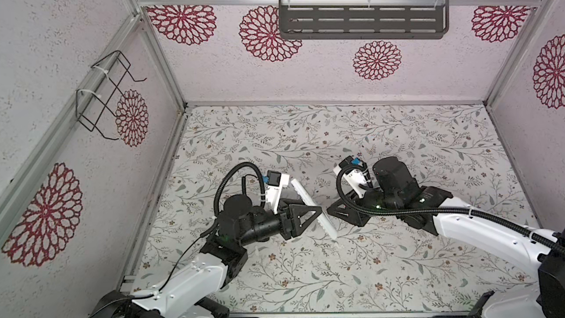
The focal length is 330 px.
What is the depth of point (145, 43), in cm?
103.2
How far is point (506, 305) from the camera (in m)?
0.582
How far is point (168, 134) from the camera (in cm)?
120.9
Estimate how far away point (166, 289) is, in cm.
49.7
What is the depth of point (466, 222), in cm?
54.2
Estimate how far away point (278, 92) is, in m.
1.246
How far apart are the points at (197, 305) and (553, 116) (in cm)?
105.7
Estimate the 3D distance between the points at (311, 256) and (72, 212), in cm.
57.3
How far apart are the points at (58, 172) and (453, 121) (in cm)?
116.0
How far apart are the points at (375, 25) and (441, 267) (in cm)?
69.3
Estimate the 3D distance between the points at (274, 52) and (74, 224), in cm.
73.1
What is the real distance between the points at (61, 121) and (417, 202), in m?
0.752
